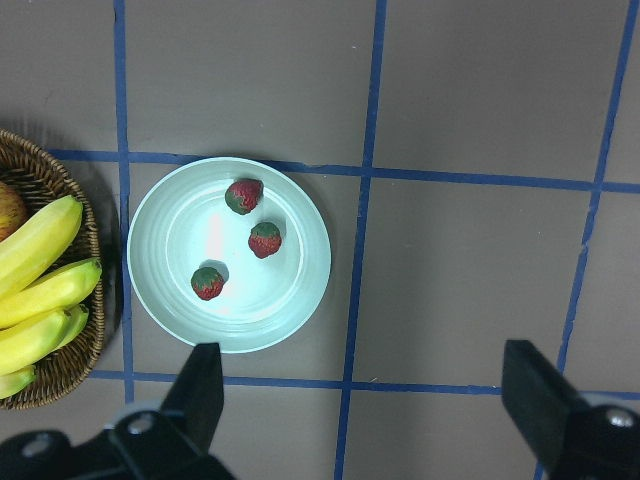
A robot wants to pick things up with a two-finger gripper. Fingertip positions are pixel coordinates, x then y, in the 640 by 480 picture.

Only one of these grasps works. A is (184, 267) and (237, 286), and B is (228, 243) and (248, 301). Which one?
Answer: A

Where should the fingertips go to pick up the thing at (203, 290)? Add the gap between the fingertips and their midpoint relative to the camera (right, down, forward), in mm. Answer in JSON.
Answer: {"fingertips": [[187, 264], [233, 292]], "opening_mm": 54, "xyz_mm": [-120, 41, 479]}

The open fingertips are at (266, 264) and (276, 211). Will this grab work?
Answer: Yes

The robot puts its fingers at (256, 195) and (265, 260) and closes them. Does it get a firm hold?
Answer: No

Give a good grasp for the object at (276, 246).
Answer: [[241, 225], [291, 245]]

